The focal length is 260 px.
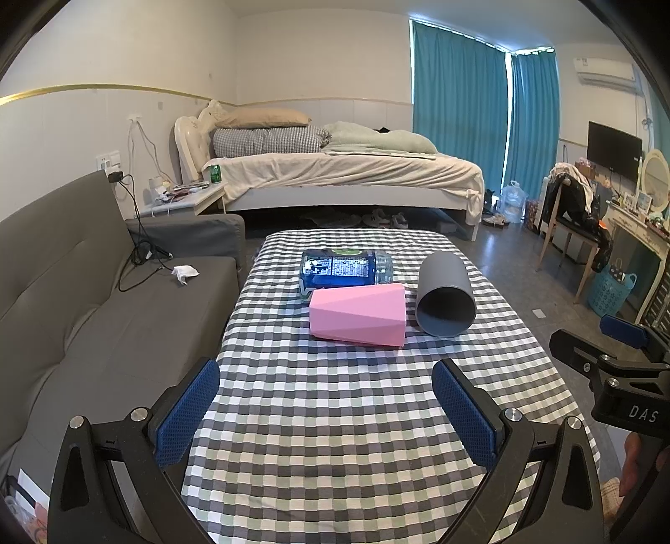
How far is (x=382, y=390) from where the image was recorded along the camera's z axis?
0.225 metres

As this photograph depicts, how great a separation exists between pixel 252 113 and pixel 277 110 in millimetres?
192

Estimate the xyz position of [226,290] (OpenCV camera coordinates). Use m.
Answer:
(-0.332, 0.013, 0.821)

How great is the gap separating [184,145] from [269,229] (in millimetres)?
896

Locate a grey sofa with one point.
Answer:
(96,293)

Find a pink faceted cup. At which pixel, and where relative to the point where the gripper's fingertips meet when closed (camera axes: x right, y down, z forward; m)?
(358, 314), offset (0.032, -0.008, 0.116)

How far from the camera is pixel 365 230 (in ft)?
1.826

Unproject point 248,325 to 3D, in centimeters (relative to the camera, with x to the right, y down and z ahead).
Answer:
(-9.2, 4.7, 29.8)

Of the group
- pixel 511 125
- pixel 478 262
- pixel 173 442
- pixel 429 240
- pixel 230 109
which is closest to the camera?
pixel 173 442

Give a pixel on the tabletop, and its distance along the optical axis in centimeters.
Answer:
(335, 419), 20.1 centimeters

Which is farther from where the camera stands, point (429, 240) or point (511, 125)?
point (511, 125)

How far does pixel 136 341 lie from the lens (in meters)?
0.536

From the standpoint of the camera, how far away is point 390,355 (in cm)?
26.1

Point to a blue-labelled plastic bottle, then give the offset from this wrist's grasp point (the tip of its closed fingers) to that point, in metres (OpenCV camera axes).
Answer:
[346,268], offset (0.024, -0.056, 0.166)

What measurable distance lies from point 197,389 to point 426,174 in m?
1.799

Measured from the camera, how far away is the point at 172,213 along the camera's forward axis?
1.054m

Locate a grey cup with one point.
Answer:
(444, 293)

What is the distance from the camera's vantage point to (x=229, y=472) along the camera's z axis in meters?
0.153

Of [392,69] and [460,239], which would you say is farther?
[392,69]

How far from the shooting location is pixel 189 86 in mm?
1330

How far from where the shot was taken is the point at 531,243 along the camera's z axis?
187.0 cm

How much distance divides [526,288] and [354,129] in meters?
1.908
